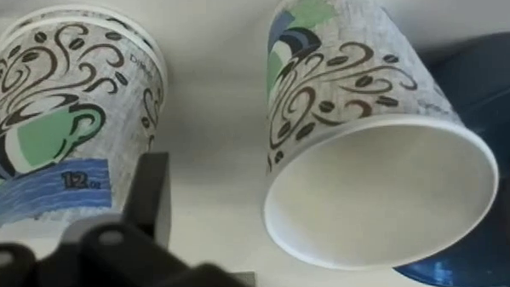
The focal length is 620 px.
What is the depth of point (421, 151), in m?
0.26
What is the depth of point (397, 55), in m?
0.25
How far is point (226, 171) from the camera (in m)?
0.40
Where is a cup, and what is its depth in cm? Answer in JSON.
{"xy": [380, 163], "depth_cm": 27.1}
